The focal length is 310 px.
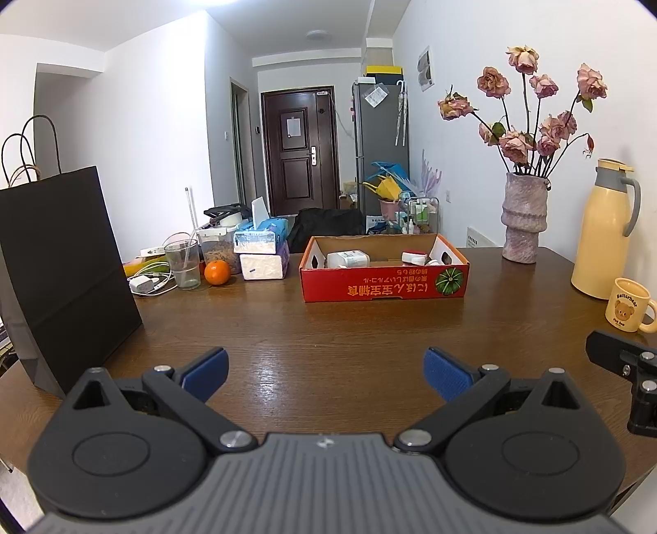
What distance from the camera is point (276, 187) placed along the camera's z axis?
500.3 centimetres

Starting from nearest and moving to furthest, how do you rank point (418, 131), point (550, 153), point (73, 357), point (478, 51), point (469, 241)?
point (73, 357)
point (550, 153)
point (478, 51)
point (469, 241)
point (418, 131)

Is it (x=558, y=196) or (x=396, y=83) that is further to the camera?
(x=396, y=83)

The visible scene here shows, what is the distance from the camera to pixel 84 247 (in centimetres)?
40.6

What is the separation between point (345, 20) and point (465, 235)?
10.012 ft

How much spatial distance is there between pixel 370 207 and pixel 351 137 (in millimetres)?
1984

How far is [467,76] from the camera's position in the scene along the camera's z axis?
4.524 feet

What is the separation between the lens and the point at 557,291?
0.571m

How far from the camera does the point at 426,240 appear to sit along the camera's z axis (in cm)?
78.0

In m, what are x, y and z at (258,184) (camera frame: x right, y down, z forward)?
(-1.060, -1.380, 4.528)

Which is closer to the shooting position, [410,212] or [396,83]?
[410,212]

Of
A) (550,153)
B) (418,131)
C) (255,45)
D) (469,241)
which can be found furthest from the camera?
(255,45)

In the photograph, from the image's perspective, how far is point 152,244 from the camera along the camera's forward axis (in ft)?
9.952

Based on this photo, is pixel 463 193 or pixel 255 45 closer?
pixel 463 193

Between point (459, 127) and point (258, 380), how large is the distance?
1.920m

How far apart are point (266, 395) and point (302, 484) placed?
359 millimetres

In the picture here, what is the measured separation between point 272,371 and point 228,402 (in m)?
0.083

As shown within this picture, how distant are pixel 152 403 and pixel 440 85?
2425 millimetres

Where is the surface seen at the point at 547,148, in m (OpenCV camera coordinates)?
(0.515, -0.295, 0.537)

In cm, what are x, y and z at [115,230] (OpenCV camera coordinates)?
(-249.2, -51.2, 297.4)

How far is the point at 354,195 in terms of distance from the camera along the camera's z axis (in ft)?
14.784

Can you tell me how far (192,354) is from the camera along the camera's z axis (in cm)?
46.2

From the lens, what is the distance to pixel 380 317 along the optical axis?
21.45 inches
